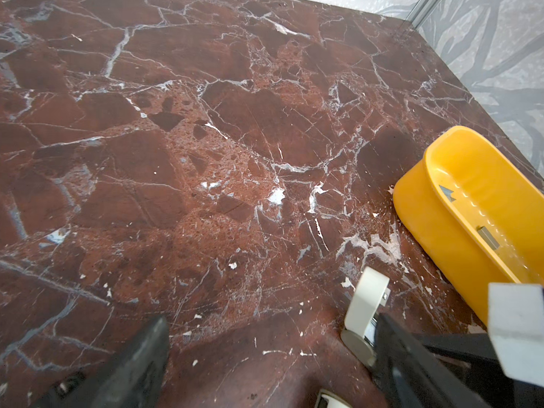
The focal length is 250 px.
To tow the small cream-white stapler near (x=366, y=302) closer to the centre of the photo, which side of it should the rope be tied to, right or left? left
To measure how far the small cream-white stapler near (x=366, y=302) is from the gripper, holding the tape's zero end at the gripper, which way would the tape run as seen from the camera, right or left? right
